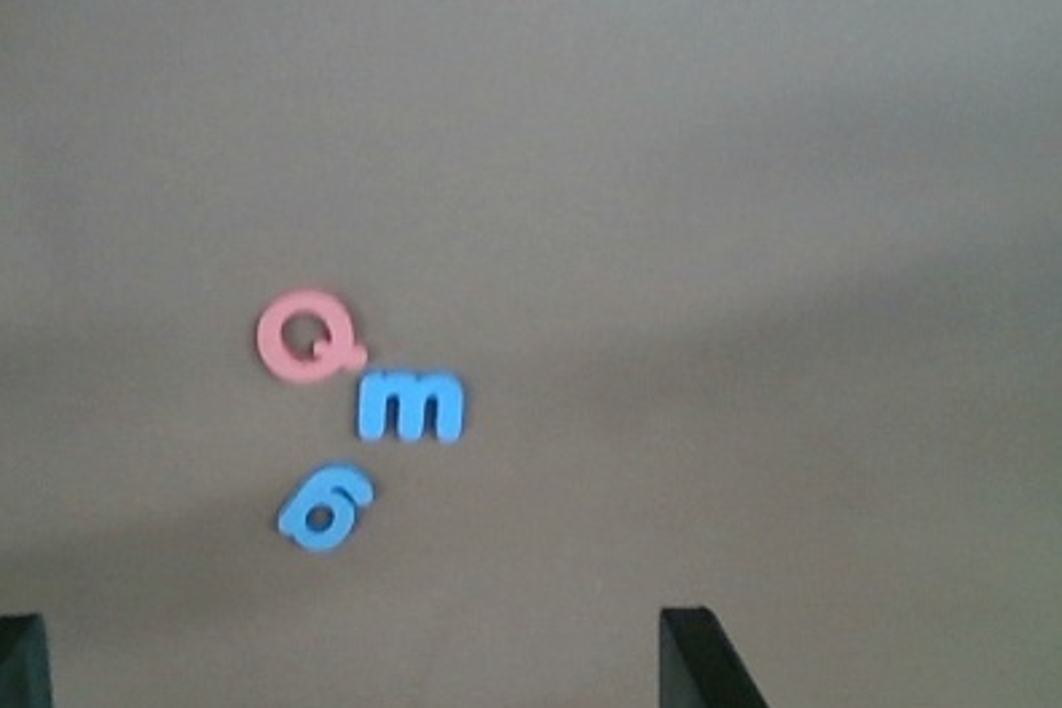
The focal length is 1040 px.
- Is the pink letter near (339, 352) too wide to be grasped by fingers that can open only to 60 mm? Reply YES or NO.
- NO
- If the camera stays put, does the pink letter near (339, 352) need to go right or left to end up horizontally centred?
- Right
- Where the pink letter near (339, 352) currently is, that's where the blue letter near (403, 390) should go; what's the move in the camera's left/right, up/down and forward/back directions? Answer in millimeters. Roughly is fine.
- Left 22 mm, then up 14 mm, then back 5 mm
